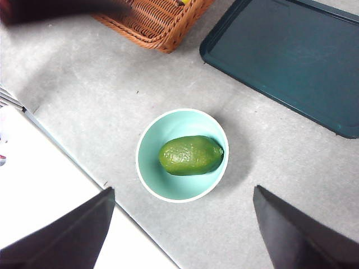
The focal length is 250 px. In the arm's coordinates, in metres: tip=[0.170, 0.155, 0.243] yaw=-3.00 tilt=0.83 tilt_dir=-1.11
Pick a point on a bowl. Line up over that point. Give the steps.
Bowl: at (154, 140)
Going straight down, the gripper lands at: (241, 224)
Gap right in the picture ≈ -0.106 m
Gap up in the picture ≈ 0.109 m
Picture right, in the arm's axes = (cos(yaw), sin(yaw)) = (cos(-3.00), sin(-3.00)) = (-0.990, -0.141)
Picture up, in the arm's axes = (-sin(yaw), cos(yaw)) = (0.141, -0.990)
Move = gap right * picture right + gap up * picture up = -0.106 * (-0.990, -0.141) + 0.109 * (0.141, -0.990) = (0.120, -0.093) m
Goal = tip + move = (0.170, 0.155) + (0.120, -0.093) = (0.290, 0.062) m
Length of the move = sqrt(0.120^2 + (-0.093)^2) = 0.152 m
Already lined up (within 0.02 m)? 0.152 >= 0.02, so no
